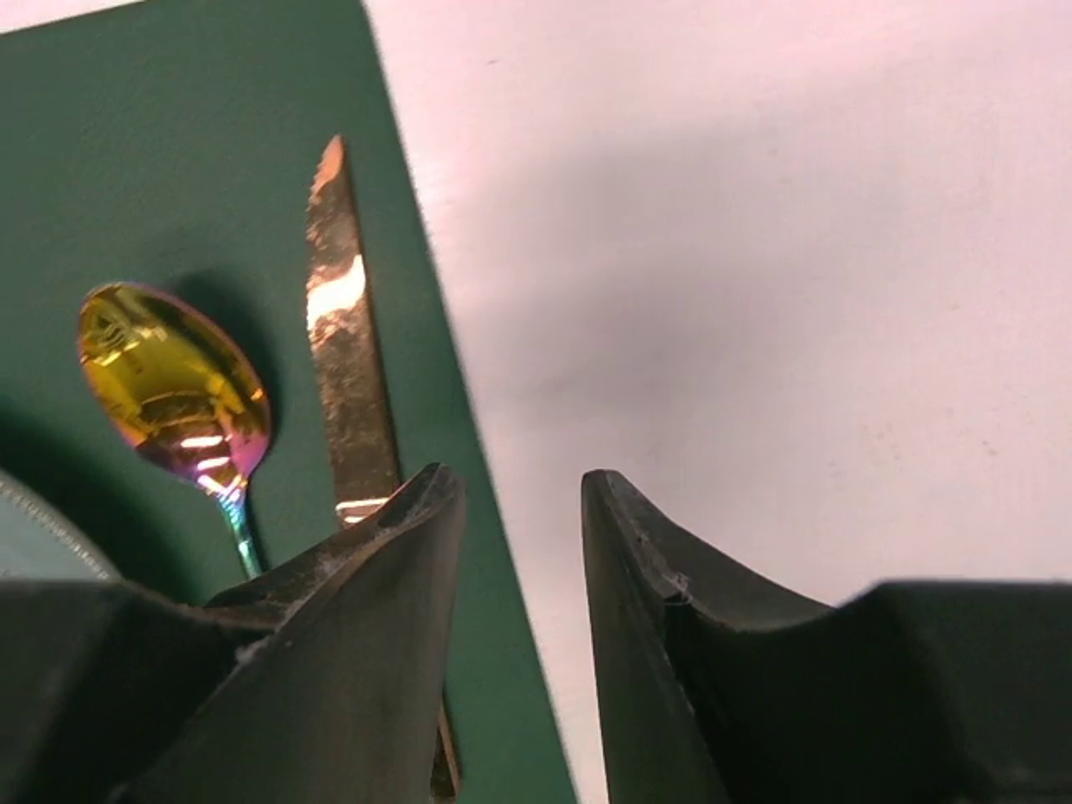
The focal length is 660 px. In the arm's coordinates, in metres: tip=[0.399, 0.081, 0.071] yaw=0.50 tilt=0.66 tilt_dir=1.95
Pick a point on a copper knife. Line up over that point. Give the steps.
Copper knife: at (362, 451)
Spot straight below the gripper: (506, 416)
Offset right in the image ≈ -0.044 m
Offset up in the image ≈ -0.009 m
Image right, in the arm's axes = (cos(yaw), sin(yaw)) = (cos(0.50), sin(0.50)) = (0.878, 0.479)
Image up, in the arm's axes = (-sin(yaw), cos(yaw)) = (-0.479, 0.878)
Move = offset right × image right + offset up × image up = -0.044 × (0.878, 0.479) + (-0.009) × (-0.479, 0.878) = (-0.034, -0.029) m
Goal = tip + move = (0.399, 0.081) + (-0.034, -0.029) = (0.365, 0.052) m
Distance to move = √((-0.034)² + (-0.029)²) = 0.045 m
Lined up already (within 0.02 m)? 0.045 ≥ 0.02, so no
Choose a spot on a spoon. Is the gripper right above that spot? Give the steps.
Spoon: at (185, 397)
Spot straight below the gripper: (506, 416)
Offset right in the image ≈ -0.085 m
Offset up in the image ≈ 0.013 m
Image right, in the arm's axes = (cos(yaw), sin(yaw)) = (cos(0.50), sin(0.50)) = (0.878, 0.479)
Image up, in the arm's axes = (-sin(yaw), cos(yaw)) = (-0.479, 0.878)
Move = offset right × image right + offset up × image up = -0.085 × (0.878, 0.479) + 0.013 × (-0.479, 0.878) = (-0.081, -0.029) m
Goal = tip + move = (0.399, 0.081) + (-0.081, -0.029) = (0.318, 0.052) m
Distance to move = √((-0.081)² + (-0.029)²) = 0.086 m
Lined up (within 0.02 m)? 0.086 ≥ 0.02, so no
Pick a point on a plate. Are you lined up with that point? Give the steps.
Plate: at (42, 545)
Spot straight below the gripper: (506, 416)
Offset right in the image ≈ -0.130 m
Offset up in the image ≈ -0.030 m
Image right, in the arm's axes = (cos(yaw), sin(yaw)) = (cos(0.50), sin(0.50)) = (0.878, 0.479)
Image up, in the arm's axes = (-sin(yaw), cos(yaw)) = (-0.479, 0.878)
Move = offset right × image right + offset up × image up = -0.130 × (0.878, 0.479) + (-0.030) × (-0.479, 0.878) = (-0.100, -0.089) m
Goal = tip + move = (0.399, 0.081) + (-0.100, -0.089) = (0.299, -0.008) m
Distance to move = √((-0.100)² + (-0.089)²) = 0.134 m
Lined up (within 0.02 m)? 0.134 ≥ 0.02, so no
